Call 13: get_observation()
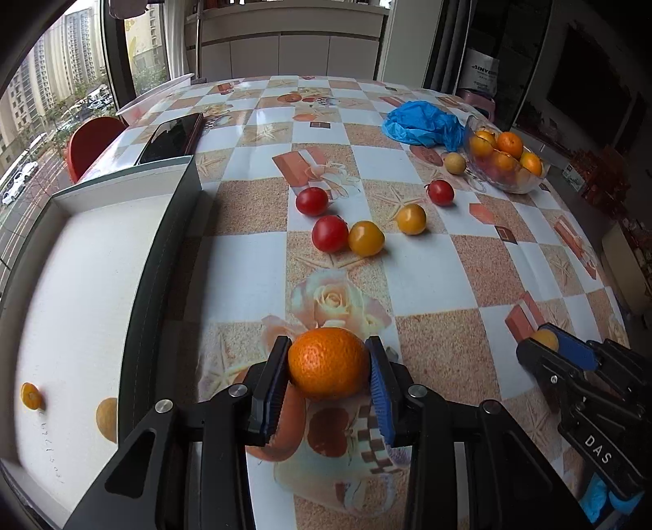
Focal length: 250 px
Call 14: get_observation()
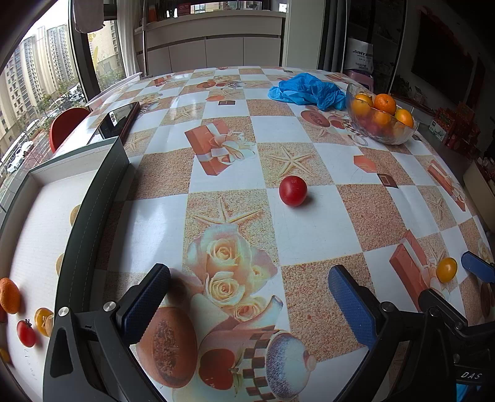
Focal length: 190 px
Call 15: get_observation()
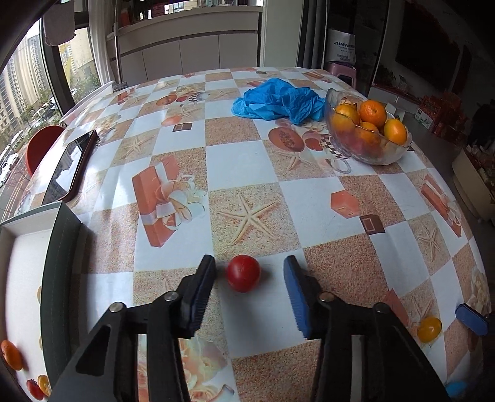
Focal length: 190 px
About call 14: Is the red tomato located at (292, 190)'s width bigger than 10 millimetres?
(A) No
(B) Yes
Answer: B
